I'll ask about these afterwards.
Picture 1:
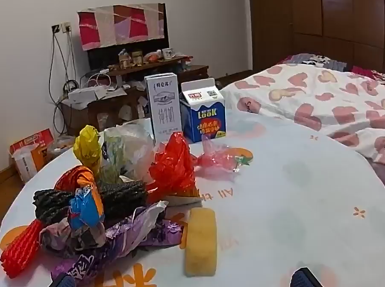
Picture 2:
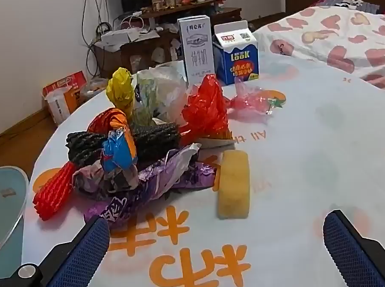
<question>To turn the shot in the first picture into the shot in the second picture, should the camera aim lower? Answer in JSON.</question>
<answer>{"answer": "yes"}</answer>
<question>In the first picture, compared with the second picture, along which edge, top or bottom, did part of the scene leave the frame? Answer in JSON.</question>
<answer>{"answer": "bottom"}</answer>
